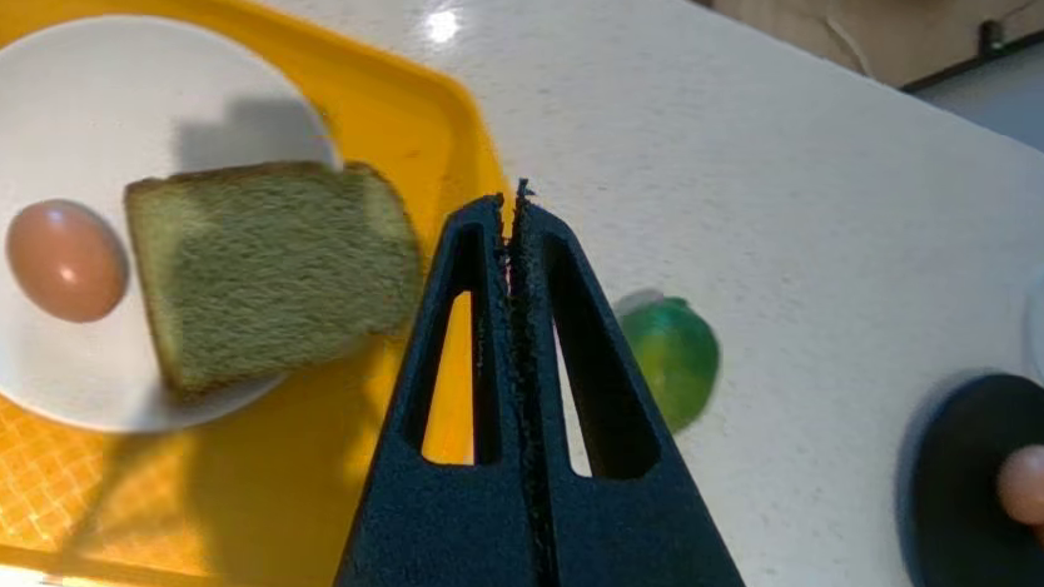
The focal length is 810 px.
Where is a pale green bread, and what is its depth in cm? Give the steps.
Position in the image: (276, 244)
Edges: (143, 295), (410, 228)
Span in pixels = √((410 - 143)² + (295 - 228)²) = 275 px
Actual span ≈ 13.1 cm
Distance from the camera = focal length · actual span / span in pixels = 810 · 13.1 / 275 = 38.6 cm
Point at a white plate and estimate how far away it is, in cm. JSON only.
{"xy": [125, 98], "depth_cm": 39.5}
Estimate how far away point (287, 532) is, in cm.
40.3
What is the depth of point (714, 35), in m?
0.55
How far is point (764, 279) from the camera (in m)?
0.54
